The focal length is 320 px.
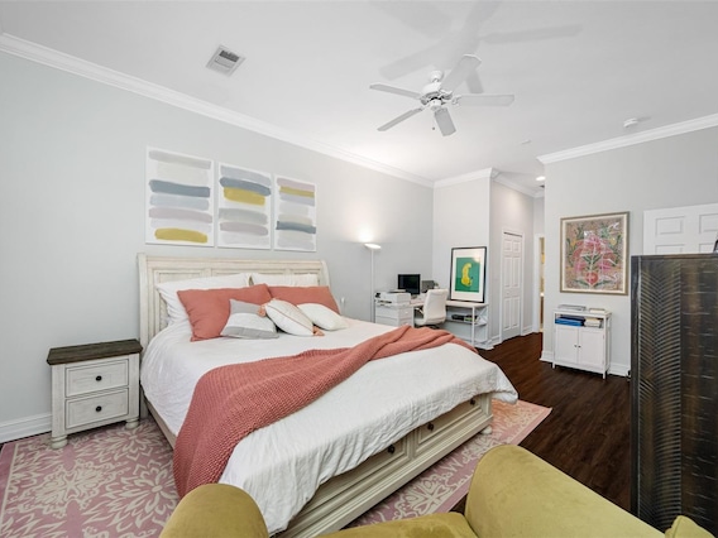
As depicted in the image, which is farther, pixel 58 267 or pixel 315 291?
pixel 315 291

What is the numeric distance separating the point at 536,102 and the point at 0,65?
14.0 ft

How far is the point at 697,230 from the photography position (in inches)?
135

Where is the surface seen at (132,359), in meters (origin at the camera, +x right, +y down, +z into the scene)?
(-1.71, 0.68, 2.45)

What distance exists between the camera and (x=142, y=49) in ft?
7.92

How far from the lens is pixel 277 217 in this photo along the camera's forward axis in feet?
12.2

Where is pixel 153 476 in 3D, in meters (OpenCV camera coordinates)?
(-1.22, 1.23, 1.92)

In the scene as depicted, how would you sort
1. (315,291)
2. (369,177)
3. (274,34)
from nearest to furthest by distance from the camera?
1. (274,34)
2. (315,291)
3. (369,177)

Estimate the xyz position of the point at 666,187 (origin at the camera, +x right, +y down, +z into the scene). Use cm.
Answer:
(346, -92, 363)

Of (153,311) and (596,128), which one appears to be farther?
(596,128)

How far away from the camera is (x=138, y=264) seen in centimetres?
278

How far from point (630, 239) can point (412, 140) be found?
285 centimetres

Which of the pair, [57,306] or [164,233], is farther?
[164,233]

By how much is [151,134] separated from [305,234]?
1782mm

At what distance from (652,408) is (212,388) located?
5.44 feet

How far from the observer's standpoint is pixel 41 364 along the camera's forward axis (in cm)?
242

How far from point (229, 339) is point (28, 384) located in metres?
1.47

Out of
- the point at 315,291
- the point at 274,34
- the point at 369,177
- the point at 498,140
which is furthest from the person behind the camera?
the point at 369,177

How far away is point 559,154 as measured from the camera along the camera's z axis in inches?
171

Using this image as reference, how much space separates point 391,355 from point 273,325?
1.05 m

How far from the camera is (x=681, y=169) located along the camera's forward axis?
3538mm

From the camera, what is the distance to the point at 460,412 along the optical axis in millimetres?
2226

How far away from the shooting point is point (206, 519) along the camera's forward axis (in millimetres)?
749
